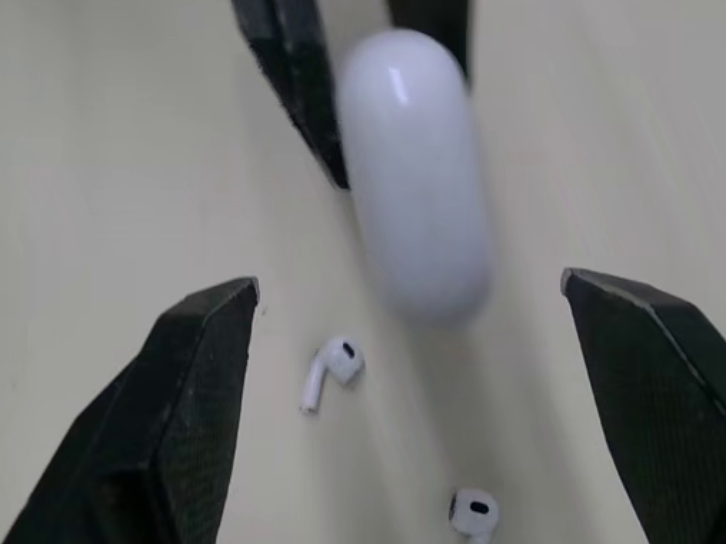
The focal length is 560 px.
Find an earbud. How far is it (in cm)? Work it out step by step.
Location: (339, 359)
Edges: (302, 398), (354, 345)
Size in the image = sqrt((354 - 302)**2 + (398 - 345)**2) = 74 px
Physical size ~ 2.5 cm
Distance from the camera = focal length * physical size / size in the image = 560 * 2.5 / 74 = 18.9 cm
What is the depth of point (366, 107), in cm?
9.4
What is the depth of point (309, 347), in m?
0.191
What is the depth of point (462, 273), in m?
0.094
